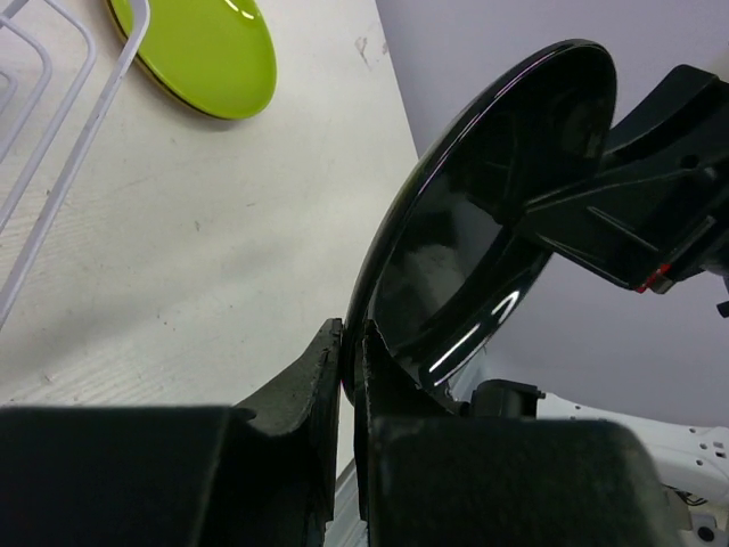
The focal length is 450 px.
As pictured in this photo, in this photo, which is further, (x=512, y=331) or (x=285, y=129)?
(x=512, y=331)

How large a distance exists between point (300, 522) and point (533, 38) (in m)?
0.735

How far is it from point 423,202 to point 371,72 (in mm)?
521

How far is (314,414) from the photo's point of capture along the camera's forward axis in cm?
7.5

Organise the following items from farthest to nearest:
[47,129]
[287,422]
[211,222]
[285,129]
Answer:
[285,129] > [211,222] > [47,129] > [287,422]

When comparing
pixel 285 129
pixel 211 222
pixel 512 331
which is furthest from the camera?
pixel 512 331

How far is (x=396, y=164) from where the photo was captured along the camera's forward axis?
0.644 m

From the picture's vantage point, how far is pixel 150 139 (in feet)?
1.026

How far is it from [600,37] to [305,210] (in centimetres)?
48.9

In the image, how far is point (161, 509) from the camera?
1.17 inches

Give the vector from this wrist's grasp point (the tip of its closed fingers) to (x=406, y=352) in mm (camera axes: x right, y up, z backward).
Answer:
(24, -11, -58)

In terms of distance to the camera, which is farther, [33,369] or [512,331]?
[512,331]

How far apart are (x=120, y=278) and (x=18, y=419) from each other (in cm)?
27.9

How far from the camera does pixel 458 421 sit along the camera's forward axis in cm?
3.4

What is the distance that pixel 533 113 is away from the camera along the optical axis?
174 millimetres

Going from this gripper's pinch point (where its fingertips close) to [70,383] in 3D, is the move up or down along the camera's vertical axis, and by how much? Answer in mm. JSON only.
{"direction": "down", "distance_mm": 35}

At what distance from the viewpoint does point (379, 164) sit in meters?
0.602

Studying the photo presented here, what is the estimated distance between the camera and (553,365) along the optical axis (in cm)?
78.5

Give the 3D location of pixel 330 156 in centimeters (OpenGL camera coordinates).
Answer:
(-4.6, 13.6, -50.3)

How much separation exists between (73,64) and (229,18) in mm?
150

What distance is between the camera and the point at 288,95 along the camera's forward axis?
17.85 inches

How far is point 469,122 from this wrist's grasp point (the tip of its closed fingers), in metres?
0.080

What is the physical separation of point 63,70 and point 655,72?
671 millimetres

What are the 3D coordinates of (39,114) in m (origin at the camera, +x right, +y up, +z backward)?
(-0.192, 0.094, -0.254)

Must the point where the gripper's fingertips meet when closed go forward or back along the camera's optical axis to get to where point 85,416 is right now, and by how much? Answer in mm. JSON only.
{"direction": "back", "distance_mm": 114}

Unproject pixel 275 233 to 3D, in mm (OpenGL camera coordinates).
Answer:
(-89, 40, -408)

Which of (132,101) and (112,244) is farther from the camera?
(132,101)
